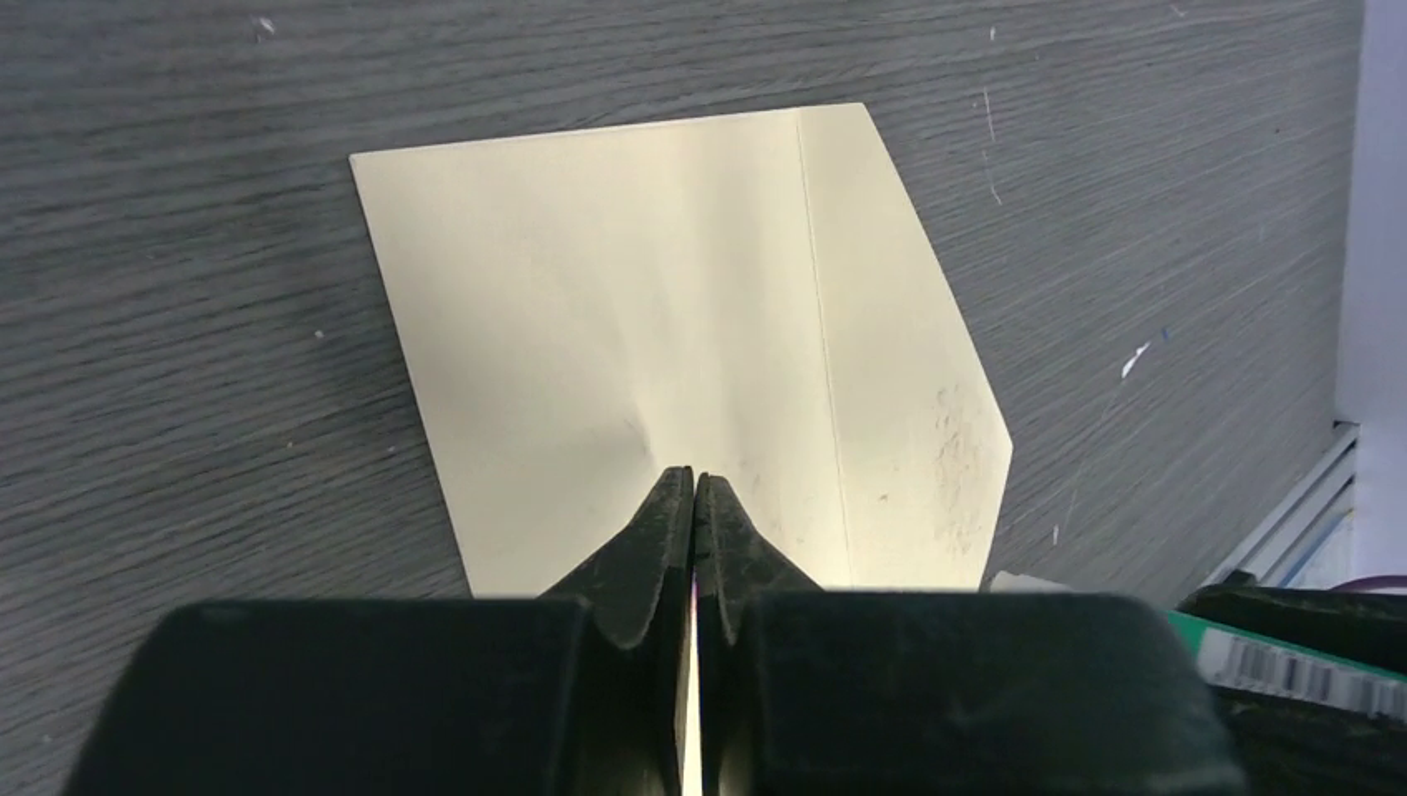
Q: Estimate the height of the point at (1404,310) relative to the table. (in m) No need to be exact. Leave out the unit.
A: 0.02
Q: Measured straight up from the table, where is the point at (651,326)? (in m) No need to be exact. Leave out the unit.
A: 0.00
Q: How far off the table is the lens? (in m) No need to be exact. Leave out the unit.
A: 0.15
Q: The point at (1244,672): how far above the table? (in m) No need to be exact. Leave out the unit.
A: 0.11
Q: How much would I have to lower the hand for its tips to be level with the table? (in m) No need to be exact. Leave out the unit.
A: 0.03
